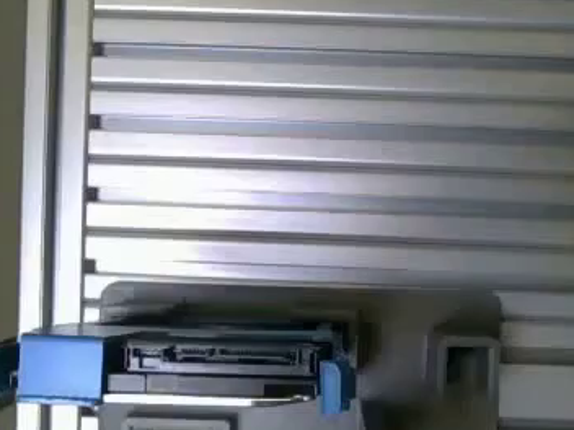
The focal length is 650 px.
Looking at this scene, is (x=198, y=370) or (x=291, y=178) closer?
(x=198, y=370)

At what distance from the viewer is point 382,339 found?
35.2 centimetres

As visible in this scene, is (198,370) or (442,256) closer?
(198,370)

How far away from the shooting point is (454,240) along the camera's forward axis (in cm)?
35.6

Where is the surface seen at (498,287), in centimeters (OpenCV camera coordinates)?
(11.8, 4.0, 35.1)

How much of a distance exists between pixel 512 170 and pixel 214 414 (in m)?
0.214

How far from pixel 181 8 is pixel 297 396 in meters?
0.254

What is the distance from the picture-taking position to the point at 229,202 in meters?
0.365

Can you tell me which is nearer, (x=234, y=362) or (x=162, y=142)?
(x=234, y=362)

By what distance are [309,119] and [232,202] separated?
0.063 metres

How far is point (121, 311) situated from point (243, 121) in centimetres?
12.5

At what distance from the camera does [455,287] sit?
354 mm

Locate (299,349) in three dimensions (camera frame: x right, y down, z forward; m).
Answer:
(0.004, 0.045, 0.215)

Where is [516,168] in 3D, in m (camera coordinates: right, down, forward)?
(0.127, -0.026, 0.355)

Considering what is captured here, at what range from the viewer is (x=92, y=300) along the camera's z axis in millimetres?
370

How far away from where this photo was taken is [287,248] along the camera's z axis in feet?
1.178

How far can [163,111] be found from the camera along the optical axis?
1.230 feet

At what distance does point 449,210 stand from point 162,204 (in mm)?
160

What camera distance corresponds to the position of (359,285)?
1.169 feet

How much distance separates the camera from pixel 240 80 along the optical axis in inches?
14.63

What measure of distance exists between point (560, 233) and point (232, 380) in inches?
8.91
